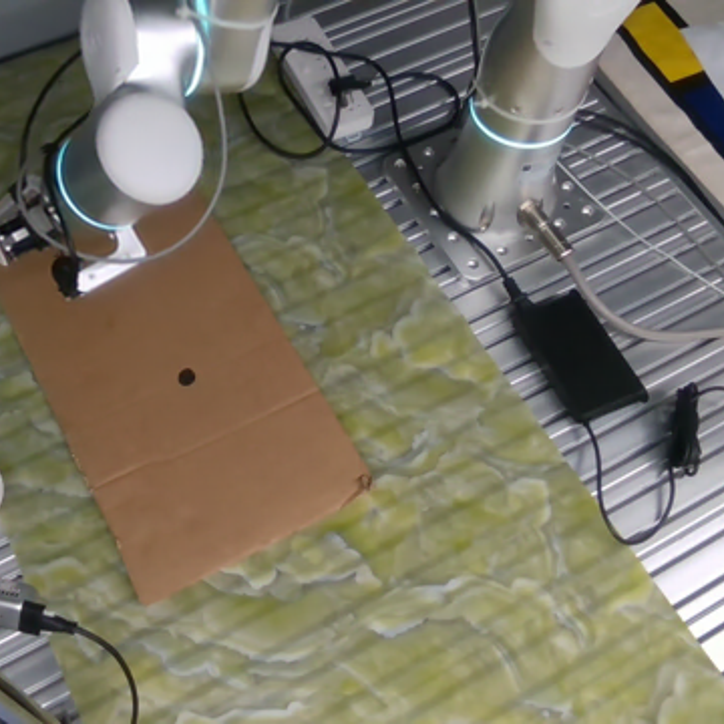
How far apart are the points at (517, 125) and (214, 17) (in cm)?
40.5
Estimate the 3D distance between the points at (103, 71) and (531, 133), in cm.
51.1
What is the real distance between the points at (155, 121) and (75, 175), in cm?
12.9
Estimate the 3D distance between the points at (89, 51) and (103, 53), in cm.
3.2
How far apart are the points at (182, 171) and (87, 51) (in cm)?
17.5
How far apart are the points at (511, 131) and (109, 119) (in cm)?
51.8
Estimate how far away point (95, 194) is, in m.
0.842
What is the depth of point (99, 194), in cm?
83.6
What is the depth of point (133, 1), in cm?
82.3
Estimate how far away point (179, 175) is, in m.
0.776
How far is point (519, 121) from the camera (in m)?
1.060
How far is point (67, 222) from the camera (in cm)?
94.4
